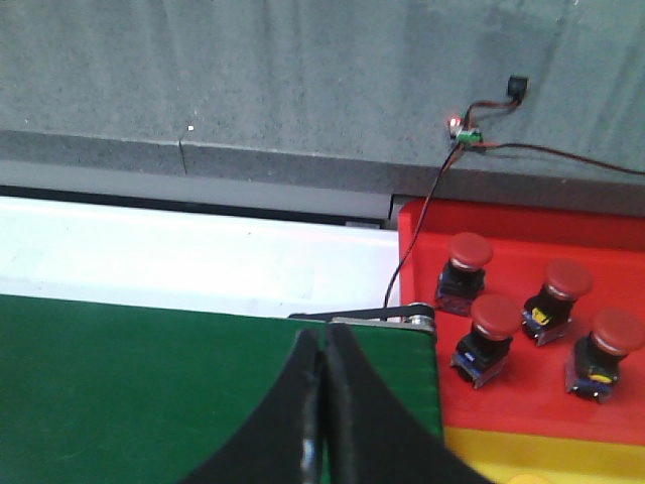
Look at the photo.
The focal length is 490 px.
**Question:** I need the width of the red-capped button near (496, 315). Round it.
**Answer:** 0.04 m

**Question:** If I'm looking through this camera, how far away is the red-capped button near (496, 315)? Round it.
**Answer:** 0.37 m

**Question:** please estimate depth for the green conveyor belt
Round it.
**Answer:** 0.33 m

